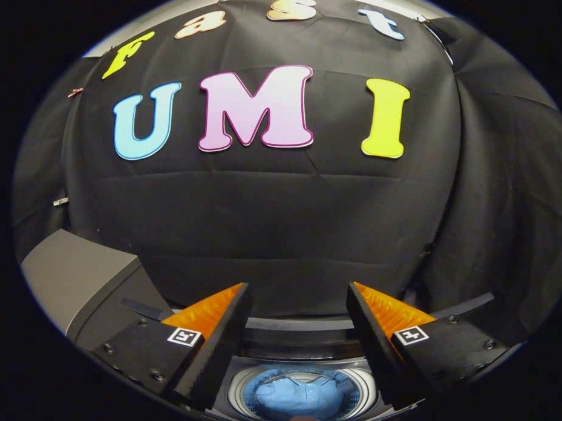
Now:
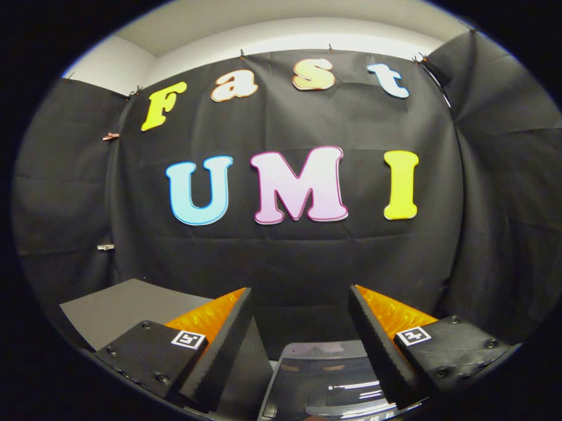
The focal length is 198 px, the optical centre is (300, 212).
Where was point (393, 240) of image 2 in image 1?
[370, 183]
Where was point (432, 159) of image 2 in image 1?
[426, 99]
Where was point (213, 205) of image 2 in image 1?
[154, 135]
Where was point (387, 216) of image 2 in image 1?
[365, 150]
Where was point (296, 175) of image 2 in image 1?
[251, 93]
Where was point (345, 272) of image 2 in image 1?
[308, 218]
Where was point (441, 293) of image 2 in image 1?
[421, 260]
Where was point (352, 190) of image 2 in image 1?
[322, 113]
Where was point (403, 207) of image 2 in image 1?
[386, 143]
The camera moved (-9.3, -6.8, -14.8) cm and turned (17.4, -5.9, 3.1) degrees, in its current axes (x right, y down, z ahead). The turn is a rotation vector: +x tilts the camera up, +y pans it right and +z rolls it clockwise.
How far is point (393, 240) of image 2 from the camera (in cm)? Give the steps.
Match in image 1: (370, 183)
Lens distortion: too large to triangulate
Depth ~ 73.3 cm
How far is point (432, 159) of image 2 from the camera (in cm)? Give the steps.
Match in image 1: (426, 99)
Lens distortion: too large to triangulate
Depth ~ 71.3 cm
